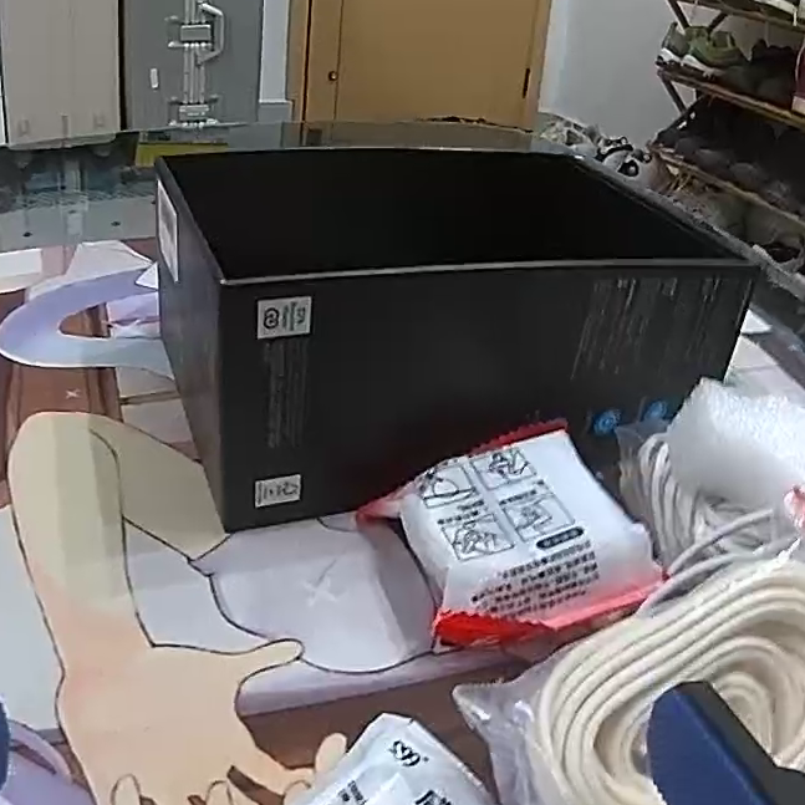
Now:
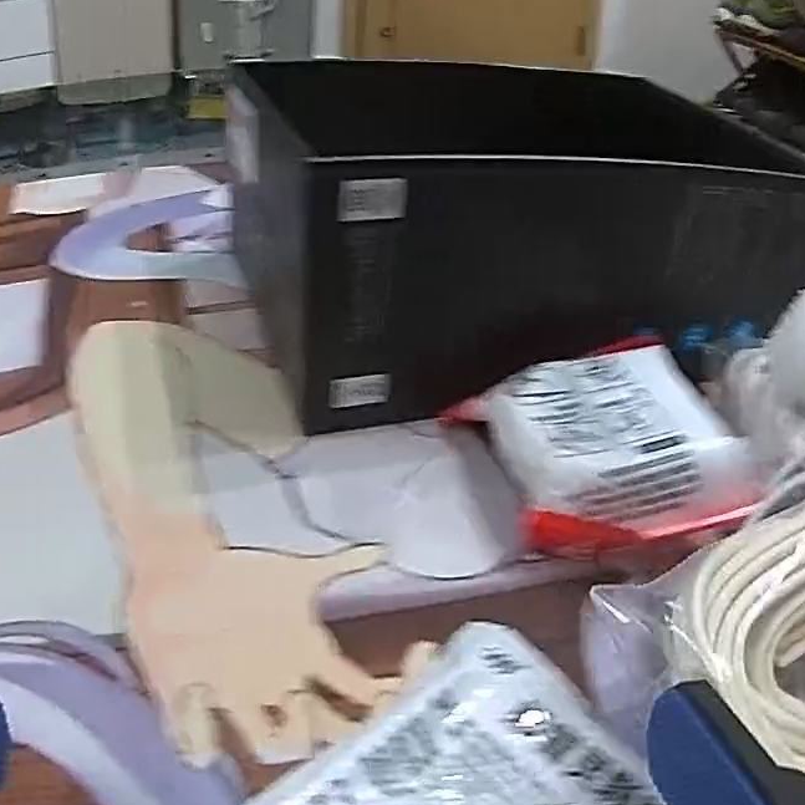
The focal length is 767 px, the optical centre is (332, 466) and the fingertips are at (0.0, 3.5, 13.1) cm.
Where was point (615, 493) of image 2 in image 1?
[515, 589]
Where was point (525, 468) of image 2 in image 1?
[432, 566]
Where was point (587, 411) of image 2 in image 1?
[489, 509]
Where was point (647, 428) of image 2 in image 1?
[546, 523]
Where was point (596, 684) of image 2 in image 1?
[493, 771]
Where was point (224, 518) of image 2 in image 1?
[150, 616]
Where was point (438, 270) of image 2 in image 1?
[349, 377]
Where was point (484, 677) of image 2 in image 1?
[389, 769]
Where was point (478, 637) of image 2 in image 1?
[385, 730]
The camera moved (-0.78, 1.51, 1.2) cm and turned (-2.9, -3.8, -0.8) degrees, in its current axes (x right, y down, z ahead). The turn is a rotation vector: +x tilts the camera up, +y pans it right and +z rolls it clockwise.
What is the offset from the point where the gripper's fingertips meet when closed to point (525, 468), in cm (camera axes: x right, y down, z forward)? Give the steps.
Same point in image 1: (432, 566)
Lens distortion: small
Without the rotation = (432, 566) rotated by (2.9, 3.8, 0.8) degrees = (482, 529)
Parallax in y = 529 - 468 = 61 px
Pixels from centre = 529 - 466 = 63 px
Depth = (focal length * move down - pixels from centre * move ahead) / parallax = (767 * 1.51 - 63 * 1.2) / 61 = (1158.17 - 75.6) / 61 = 1082.57 / 61 = 17.7 cm
Right of the camera ~ 4.6 cm
Down from the camera ~ 0.1 cm
From the fingertips = (right, down, depth) - fingertips = (4.6, 0.1, 17.7) - (0.0, 3.5, 13.1) = (4.6, -3.4, 4.6) cm
Between the fingers? no
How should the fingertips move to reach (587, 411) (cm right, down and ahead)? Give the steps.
Same point in image 1: (489, 509)
Lens distortion: small
Without the rotation = (489, 509) rotated by (2.9, 3.8, 0.8) degrees = (542, 473)
Parallax in y = 473 - 411 = 62 px
Pixels from centre = 473 - 466 = 7 px
Depth = (focal length * move down - pixels from centre * move ahead) / parallax = (767 * 1.51 - 7 * 1.2) / 62 = (1158.17 - 8.4) / 62 = 1149.77 / 62 = 18.5 cm
Right of the camera ~ 6.4 cm
Down from the camera ~ -1.4 cm
From the fingertips = (right, down, depth) - fingertips = (6.4, -1.4, 18.5) - (0.0, 3.5, 13.1) = (6.4, -4.9, 5.4) cm
Between the fingers? no
